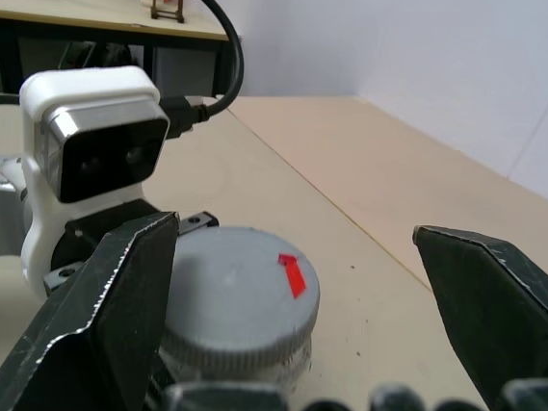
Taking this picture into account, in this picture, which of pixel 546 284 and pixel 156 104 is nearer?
pixel 546 284

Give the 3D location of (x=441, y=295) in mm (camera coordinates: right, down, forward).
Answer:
(40, 21, 91)

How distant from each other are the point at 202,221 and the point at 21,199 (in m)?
0.092

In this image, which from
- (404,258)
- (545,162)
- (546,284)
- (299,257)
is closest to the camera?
(546,284)

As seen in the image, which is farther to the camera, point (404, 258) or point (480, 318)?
point (404, 258)

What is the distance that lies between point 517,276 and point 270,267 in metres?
0.063

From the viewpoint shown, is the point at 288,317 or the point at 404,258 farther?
the point at 404,258

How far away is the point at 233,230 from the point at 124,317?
68 mm

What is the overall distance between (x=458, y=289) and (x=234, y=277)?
0.056 meters

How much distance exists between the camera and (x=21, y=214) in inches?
7.55

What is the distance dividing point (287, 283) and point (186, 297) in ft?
0.091

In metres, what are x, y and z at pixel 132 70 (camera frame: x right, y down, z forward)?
(-0.053, -0.051, 0.142)

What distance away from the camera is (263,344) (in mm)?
96

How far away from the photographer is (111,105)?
0.427ft

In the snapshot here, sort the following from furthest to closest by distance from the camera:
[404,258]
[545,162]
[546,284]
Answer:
[545,162] → [404,258] → [546,284]

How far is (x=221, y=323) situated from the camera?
0.096m

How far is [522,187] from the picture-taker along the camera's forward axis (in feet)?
2.106

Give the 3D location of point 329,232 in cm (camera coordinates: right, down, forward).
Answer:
(5.8, 2.8, 40.0)

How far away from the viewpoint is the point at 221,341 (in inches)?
3.77

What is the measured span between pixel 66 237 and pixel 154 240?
9.8 cm

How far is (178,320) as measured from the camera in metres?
0.099

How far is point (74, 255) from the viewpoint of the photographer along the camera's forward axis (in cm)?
15.9

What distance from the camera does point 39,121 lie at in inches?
4.89
